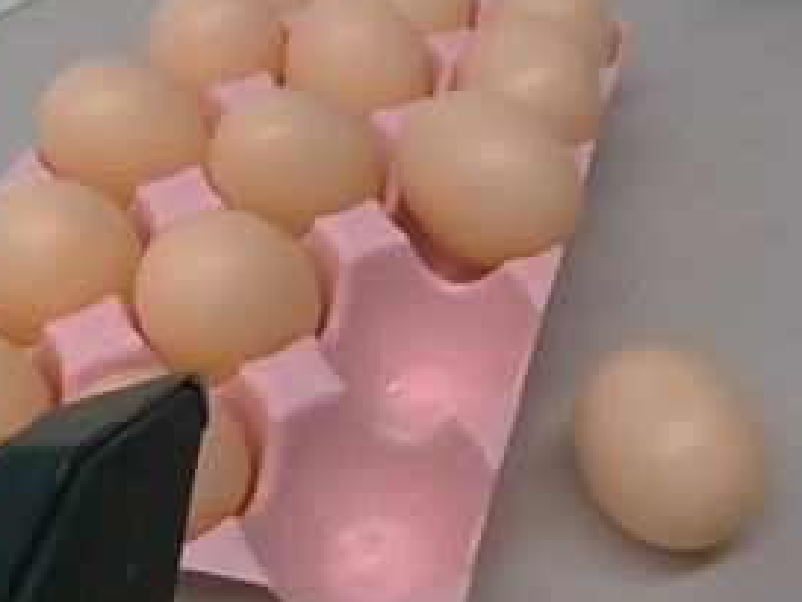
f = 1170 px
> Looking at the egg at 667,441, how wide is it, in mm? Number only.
44
